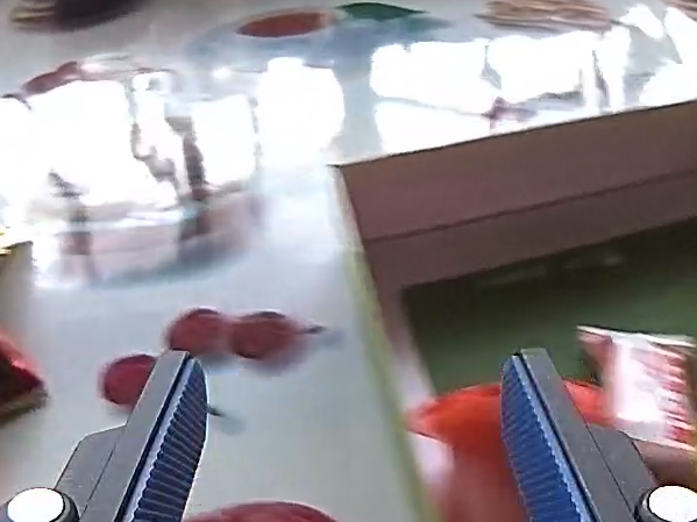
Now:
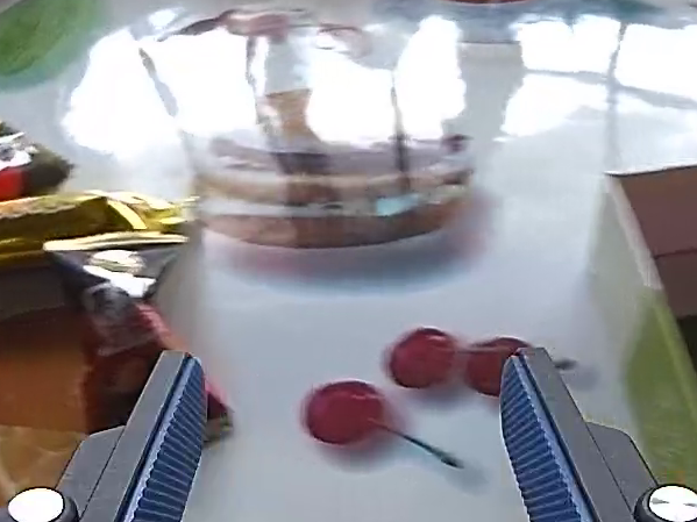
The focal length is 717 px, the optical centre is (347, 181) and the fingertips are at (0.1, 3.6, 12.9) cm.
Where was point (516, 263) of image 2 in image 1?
[280, 250]
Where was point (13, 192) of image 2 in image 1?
out of view
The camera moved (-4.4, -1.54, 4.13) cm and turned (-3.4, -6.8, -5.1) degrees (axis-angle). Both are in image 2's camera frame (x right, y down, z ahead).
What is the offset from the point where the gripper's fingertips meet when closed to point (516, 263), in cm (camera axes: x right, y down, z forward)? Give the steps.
Match in image 1: (280, 250)
Lens distortion: small
Corrected for the turn = (280, 250) rotated by (3.4, 6.8, 5.1) degrees = (361, 205)
Parallax in x = 361 − 516 = -155 px
Pixels from centre = 361 − 347 = 14 px
Depth = (focal length × move right − pixels from centre × move ahead) / parallax = (717 × (-4.4) − 14 × 4.13) / (-155) = (-3154.8 − 57.82) / (-155) = -3212.62 / (-155) = 20.7 cm
Right of the camera = (x − centre x) × depth / focal length = (516 − 347) × 20.7 / 717 = 4.9 cm
Down from the camera = (y − centre y) × depth / focal length = (263 − 181) × 20.7 / 717 = 2.4 cm
From the fingertips = (right, down, depth) − fingertips = (4.9, 2.4, 20.7) − (0.1, 3.6, 12.9) = (4.8, -1.2, 7.8) cm
Would the fingertips close on that exact spot? no
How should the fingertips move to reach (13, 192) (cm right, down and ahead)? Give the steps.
Match in image 1: out of view, so can't triangulate
Estimated depth ≈ 23.3 cm
Right of the camera ≈ -11.8 cm
Down from the camera ≈ 0.4 cm
From the fingertips = (right, down, depth) − fingertips = (-11.8, 0.4, 23.3) − (0.1, 3.6, 12.9) = (-11.9, -3.2, 10.4) cm
Would the fingertips close on that exact spot? no
